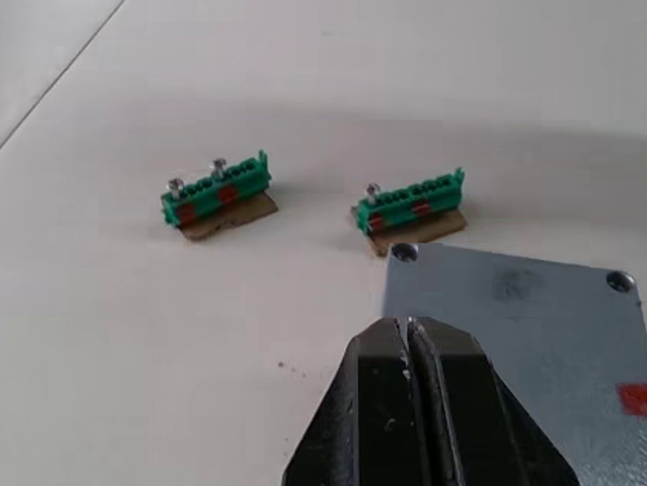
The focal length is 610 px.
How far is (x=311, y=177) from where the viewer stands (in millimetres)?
284

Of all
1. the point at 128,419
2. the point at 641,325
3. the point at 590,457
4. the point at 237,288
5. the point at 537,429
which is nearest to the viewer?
the point at 537,429

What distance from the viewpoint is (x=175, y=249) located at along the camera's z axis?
25.3 cm

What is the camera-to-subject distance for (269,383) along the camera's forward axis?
0.690 ft

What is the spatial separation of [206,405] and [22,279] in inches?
3.82

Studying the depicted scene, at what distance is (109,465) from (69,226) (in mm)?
113

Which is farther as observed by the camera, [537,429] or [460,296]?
[460,296]

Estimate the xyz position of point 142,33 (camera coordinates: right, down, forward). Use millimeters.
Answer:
(-105, -121, 364)

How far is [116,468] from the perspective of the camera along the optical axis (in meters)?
0.188

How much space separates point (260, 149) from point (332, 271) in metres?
0.082

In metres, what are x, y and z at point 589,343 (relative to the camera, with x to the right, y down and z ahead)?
(0.072, 0.027, 0.159)

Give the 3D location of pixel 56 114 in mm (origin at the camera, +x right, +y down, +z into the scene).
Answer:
(-134, -64, 313)

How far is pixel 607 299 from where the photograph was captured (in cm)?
16.9

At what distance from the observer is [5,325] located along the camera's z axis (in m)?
0.226

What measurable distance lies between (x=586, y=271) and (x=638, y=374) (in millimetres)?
35

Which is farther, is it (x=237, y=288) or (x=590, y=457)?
(x=237, y=288)

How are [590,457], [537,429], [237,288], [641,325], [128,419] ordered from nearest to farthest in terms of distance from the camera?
[537,429] < [590,457] < [641,325] < [128,419] < [237,288]

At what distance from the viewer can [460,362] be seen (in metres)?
0.074

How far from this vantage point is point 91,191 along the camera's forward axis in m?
0.276

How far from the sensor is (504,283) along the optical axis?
17.2 centimetres

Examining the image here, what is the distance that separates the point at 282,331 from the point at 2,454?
0.330 ft

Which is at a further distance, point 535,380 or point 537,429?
point 535,380
